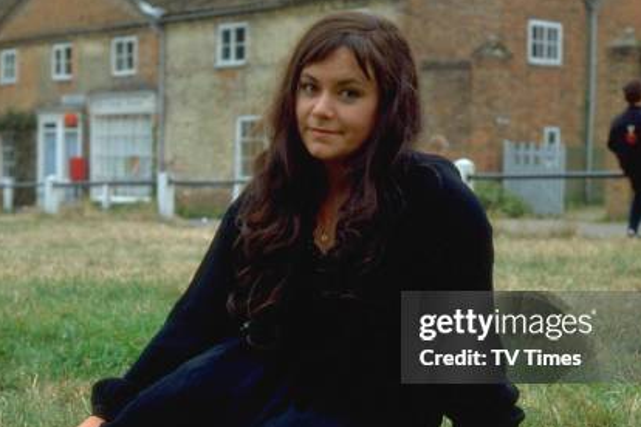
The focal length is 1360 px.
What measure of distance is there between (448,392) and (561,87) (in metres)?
22.1

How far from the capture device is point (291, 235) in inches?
116

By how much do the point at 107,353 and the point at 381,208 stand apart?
2386mm

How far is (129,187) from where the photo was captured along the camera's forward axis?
84.2 feet

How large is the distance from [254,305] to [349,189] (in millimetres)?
328

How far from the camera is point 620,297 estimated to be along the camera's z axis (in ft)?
9.93

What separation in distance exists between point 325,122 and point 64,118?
1031 inches

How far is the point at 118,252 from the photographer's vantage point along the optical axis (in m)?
10.3

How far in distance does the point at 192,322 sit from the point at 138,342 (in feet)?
7.16

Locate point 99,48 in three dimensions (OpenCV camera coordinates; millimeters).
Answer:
(-4458, -3332, 27517)

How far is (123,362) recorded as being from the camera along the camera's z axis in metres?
4.91

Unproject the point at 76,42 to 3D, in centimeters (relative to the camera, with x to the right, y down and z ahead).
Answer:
(-503, -353, 2808)

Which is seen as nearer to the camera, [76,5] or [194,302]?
[194,302]

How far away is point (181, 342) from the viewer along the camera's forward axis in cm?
308

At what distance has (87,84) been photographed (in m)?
28.0

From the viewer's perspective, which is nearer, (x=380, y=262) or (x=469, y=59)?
(x=380, y=262)

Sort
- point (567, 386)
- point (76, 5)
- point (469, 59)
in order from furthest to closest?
1. point (76, 5)
2. point (469, 59)
3. point (567, 386)

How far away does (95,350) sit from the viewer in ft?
16.6

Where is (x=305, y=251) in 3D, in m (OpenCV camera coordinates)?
(-0.03, 0.08, 2.98)

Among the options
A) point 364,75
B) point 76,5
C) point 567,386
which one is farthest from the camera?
point 76,5

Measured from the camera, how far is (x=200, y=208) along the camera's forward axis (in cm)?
2286

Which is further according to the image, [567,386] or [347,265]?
[567,386]

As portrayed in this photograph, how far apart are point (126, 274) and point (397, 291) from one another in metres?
5.22
